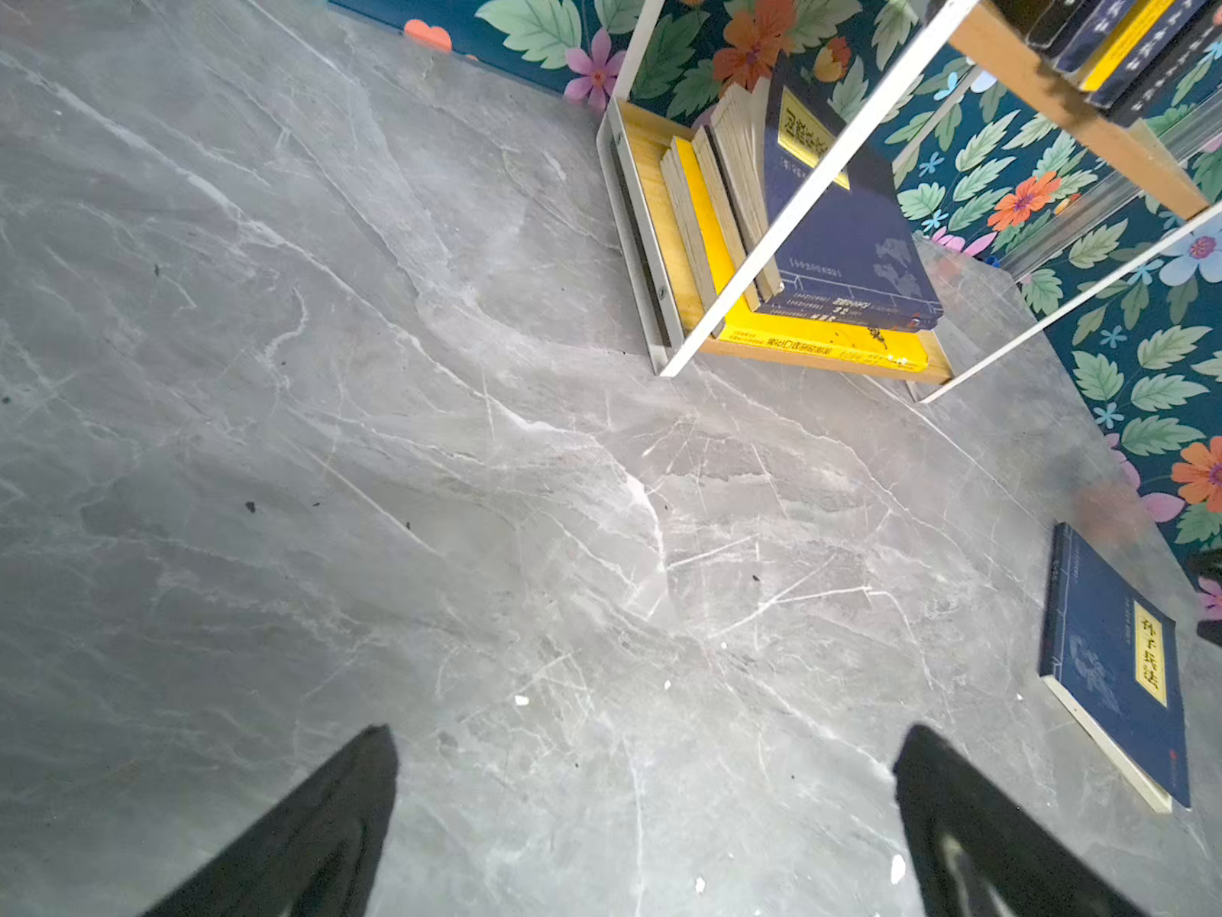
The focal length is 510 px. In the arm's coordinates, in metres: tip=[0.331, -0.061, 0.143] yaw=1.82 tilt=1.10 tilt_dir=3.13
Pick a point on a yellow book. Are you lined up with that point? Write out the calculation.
Yellow book: pixel (1129, 33)
Where the gripper would land if it went straight down: (486, 794)
Error right in the image ≈ 0.142 m
Error up in the image ≈ 0.209 m
Image right, in the arm's axes = (cos(yaw), sin(yaw)) = (cos(1.82), sin(1.82)) = (-0.247, 0.969)
Image up, in the arm's axes = (-sin(yaw), cos(yaw)) = (-0.969, -0.247)
Move = error right × image right + error up × image up = 0.142 × (-0.247, 0.969) + 0.209 × (-0.969, -0.247) = (-0.238, 0.086) m
Goal = tip + move = (0.331, -0.061) + (-0.238, 0.086) = (0.093, 0.025) m
Length of the move = √((-0.238)² + 0.086²) = 0.253 m
Lined up (within 0.02 m)? 0.253 ≥ 0.02, so no
